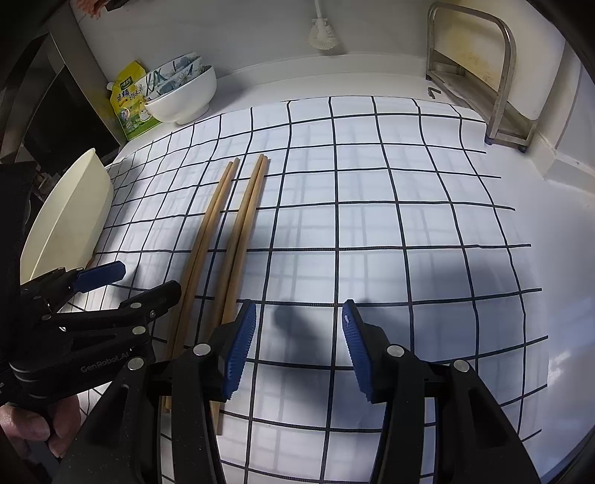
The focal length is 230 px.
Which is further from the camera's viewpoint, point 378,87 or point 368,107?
point 378,87

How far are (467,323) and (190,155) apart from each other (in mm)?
333

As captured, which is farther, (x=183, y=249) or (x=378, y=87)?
(x=378, y=87)

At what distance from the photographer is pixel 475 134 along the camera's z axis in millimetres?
166

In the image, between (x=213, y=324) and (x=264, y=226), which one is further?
(x=264, y=226)

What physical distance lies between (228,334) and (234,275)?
0.075 meters

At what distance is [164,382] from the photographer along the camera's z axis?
0.061 m

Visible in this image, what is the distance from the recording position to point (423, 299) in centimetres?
12.7

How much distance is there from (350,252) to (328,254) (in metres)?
0.015

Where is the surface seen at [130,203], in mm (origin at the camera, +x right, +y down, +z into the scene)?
(-225, -67, 239)

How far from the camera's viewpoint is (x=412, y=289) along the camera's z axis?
0.430 ft

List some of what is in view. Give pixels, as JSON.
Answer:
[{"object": "rack", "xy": [498, 75]}]

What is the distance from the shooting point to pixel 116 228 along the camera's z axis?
0.735 ft

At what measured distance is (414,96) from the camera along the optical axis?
24.9cm

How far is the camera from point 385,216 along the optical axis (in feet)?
0.523

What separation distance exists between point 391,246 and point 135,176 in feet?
1.174

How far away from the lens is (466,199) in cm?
15.1

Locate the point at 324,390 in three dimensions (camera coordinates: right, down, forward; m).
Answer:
(0.015, 0.079, 0.115)
